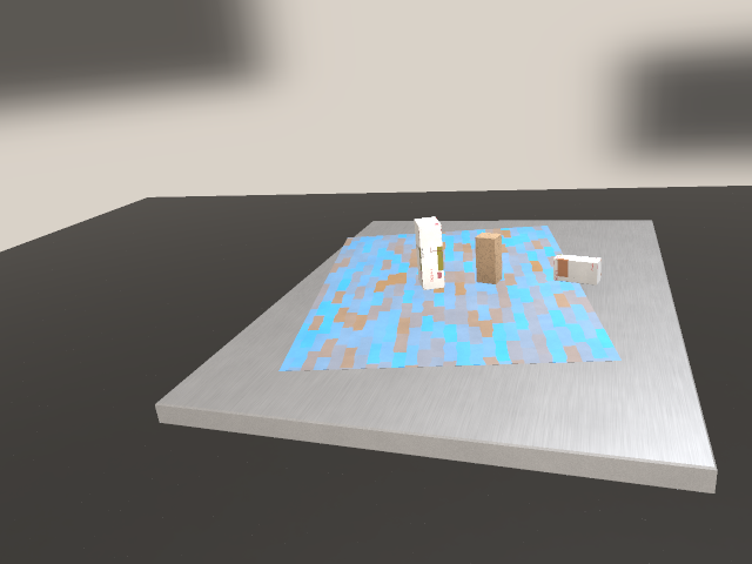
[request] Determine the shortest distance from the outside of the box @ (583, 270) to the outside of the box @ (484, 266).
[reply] 84 millimeters
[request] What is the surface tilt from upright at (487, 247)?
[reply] 0 degrees
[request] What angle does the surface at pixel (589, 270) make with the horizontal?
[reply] 90 degrees
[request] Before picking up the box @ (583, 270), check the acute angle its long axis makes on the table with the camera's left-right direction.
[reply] 32 degrees
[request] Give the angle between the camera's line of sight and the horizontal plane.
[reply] 20 degrees
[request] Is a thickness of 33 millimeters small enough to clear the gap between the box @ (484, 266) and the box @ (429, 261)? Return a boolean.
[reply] true
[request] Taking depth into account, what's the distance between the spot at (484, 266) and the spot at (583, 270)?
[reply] 157 millimeters
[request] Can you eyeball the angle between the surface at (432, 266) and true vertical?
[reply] 0 degrees
